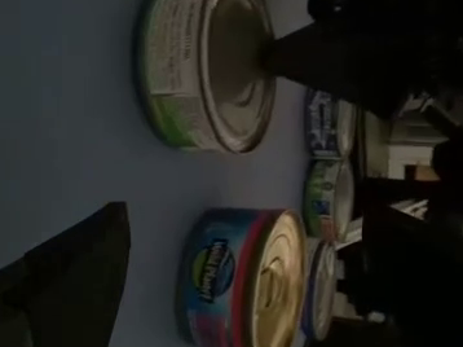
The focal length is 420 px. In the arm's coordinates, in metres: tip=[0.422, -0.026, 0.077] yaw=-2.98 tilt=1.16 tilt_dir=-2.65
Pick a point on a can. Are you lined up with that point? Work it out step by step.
Can: pixel (242, 259)
Where the gripper would land if lowered vertically: (44, 200)
Offset right in the image ~ 0.080 m
Offset up in the image ~ -0.037 m
Image right, in the arm's axes = (cos(yaw), sin(yaw)) = (cos(-2.98), sin(-2.98)) = (-0.987, -0.161)
Image up, in the arm's axes = (-sin(yaw), cos(yaw)) = (0.161, -0.987)
Move = offset right * image right + offset up * image up = 0.080 * (-0.987, -0.161) + (-0.037) * (0.161, -0.987) = (-0.085, 0.024) m
New position = tip + move = (0.422, -0.026) + (-0.085, 0.024) = (0.337, -0.002) m
Distance to move = sqrt((-0.085)**2 + 0.024**2) = 0.088 m
Lined up (within 0.02 m)? 0.088 >= 0.02, so no
